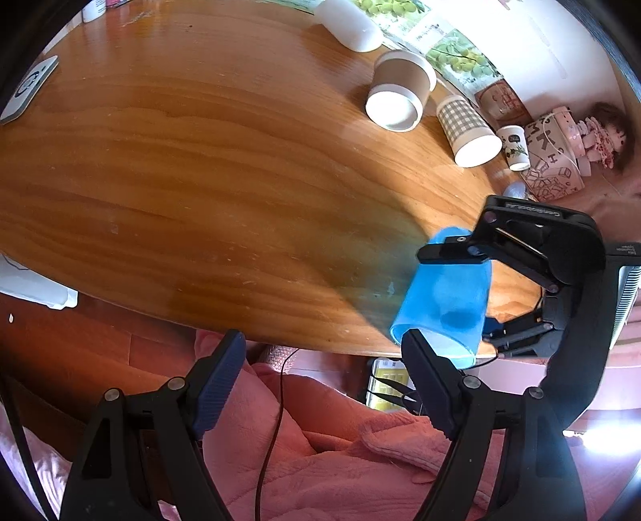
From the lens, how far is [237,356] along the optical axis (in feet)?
0.339

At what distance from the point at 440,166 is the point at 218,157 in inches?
9.50

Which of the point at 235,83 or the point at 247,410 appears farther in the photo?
the point at 247,410

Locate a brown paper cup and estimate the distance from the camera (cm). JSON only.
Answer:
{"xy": [400, 90], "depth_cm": 17.0}

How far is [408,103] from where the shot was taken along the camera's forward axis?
6.95 inches

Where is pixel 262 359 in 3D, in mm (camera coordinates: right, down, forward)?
(-198, 307, 777)

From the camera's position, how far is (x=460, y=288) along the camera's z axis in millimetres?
154

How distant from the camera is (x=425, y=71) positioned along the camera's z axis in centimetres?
17.8

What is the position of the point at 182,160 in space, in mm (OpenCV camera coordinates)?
(-97, -75, 141)

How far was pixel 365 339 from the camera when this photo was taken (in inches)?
7.02

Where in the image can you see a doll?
(601,136)

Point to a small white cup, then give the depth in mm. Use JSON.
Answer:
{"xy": [514, 146], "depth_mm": 343}

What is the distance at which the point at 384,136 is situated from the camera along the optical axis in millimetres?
220

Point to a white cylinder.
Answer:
[348,22]

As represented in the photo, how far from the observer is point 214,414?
0.239ft

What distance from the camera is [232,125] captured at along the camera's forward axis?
0.158 meters

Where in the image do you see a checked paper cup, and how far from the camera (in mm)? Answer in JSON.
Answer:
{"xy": [466, 128], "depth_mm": 230}

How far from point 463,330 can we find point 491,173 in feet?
1.102

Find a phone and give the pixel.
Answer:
(28, 88)

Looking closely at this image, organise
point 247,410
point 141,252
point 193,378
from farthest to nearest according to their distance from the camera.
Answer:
1. point 247,410
2. point 141,252
3. point 193,378

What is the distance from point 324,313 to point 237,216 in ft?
0.288

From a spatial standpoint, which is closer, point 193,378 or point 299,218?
point 193,378

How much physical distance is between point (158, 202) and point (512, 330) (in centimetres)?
27.2
